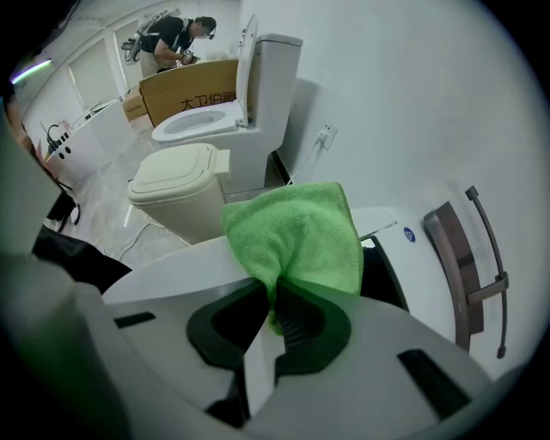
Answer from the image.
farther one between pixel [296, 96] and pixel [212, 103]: Pixel [212, 103]
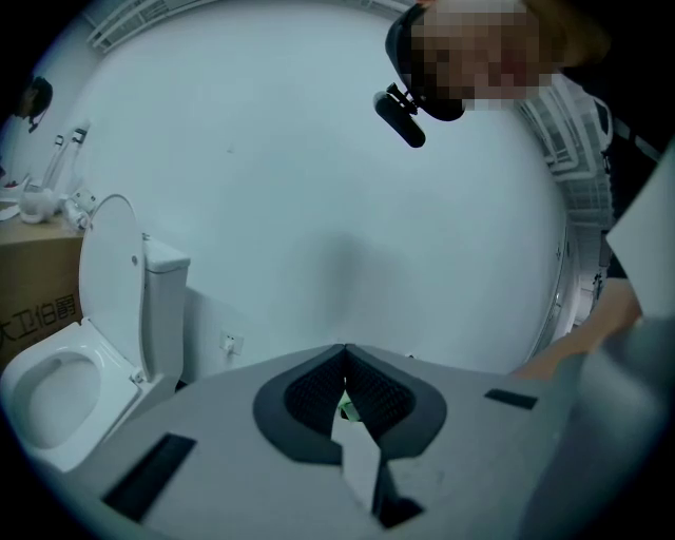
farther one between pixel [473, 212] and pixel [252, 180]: Pixel [473, 212]
